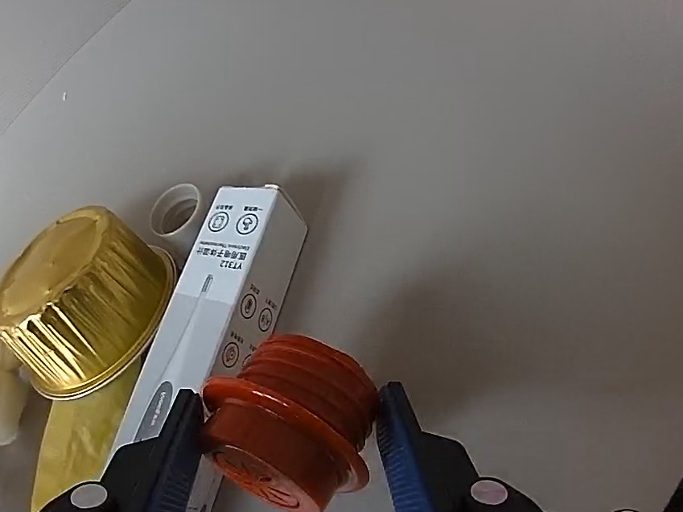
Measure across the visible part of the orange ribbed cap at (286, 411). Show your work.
Actual size ≈ 3.7 cm
Endpoints: (250, 357), (340, 493)
Size in the image = √((340 - 250)² + (493 - 357)²) = 163 px
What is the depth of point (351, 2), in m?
0.25
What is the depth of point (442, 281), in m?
0.15
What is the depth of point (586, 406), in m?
0.12
